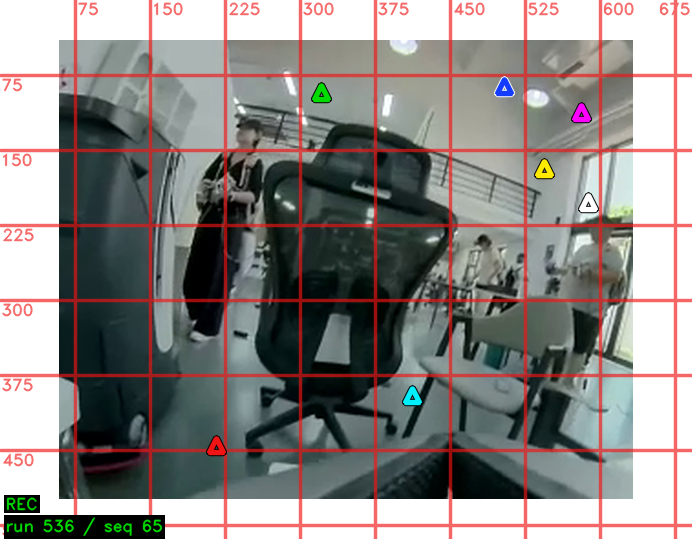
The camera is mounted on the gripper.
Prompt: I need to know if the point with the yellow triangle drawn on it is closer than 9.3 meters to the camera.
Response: Yes

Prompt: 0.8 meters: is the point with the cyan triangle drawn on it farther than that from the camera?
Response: Yes

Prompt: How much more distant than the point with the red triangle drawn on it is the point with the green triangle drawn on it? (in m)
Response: 6.05 meters

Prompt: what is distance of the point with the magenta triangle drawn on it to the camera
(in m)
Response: 4.00 meters

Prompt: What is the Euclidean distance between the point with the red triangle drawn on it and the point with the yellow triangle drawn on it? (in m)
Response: 7.97 meters

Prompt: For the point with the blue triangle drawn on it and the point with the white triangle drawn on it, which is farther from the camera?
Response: The point with the blue triangle drawn on it

